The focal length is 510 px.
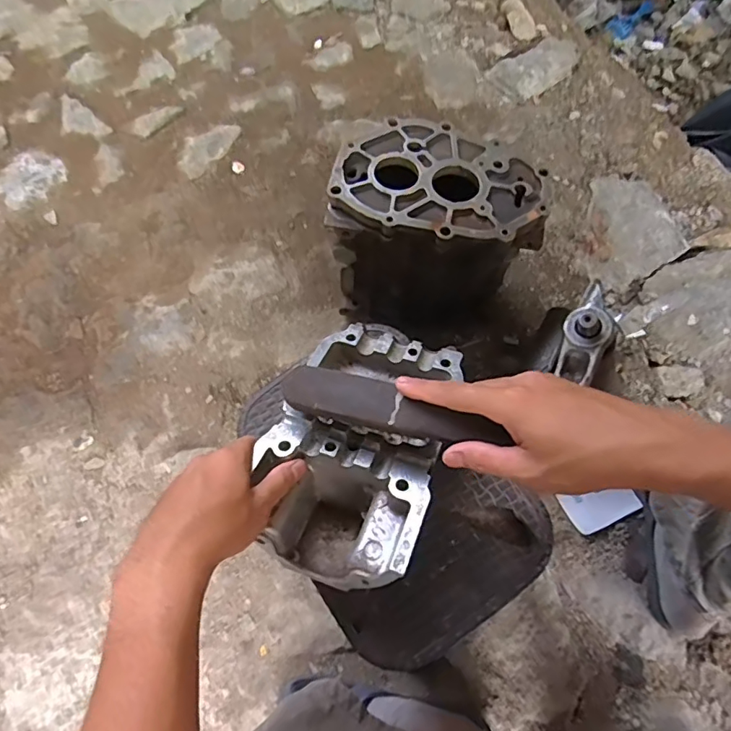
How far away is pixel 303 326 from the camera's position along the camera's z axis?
33.63 inches

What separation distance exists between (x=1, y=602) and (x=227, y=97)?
3.114ft

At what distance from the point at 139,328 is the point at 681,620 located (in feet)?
2.836

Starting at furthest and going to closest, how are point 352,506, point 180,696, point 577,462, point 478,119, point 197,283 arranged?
point 478,119 > point 197,283 > point 352,506 > point 577,462 > point 180,696

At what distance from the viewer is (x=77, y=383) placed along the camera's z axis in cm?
82.9

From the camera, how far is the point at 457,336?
81.6 centimetres

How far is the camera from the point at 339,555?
41.7cm

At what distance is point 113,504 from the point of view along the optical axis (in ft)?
2.489

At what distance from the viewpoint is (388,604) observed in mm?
413

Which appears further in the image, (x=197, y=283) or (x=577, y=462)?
(x=197, y=283)

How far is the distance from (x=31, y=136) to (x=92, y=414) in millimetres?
612

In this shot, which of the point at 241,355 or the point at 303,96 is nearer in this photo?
the point at 241,355

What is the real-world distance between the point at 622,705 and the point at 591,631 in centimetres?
8.0

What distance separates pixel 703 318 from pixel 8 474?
1088 millimetres

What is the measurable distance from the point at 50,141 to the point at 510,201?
0.909 m

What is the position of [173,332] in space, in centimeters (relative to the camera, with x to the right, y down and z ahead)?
(-31.6, -5.4, 84.3)

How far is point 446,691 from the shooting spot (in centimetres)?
61.7

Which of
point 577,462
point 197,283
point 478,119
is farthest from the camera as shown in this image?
point 478,119

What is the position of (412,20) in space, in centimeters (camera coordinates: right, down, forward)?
(10.0, -72.8, 107.9)

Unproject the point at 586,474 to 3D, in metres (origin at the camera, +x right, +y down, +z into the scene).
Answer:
(0.130, 0.064, 0.300)

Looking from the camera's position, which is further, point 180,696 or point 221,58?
point 221,58

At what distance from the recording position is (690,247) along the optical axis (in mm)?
840

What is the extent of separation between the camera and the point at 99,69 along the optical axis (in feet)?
3.486
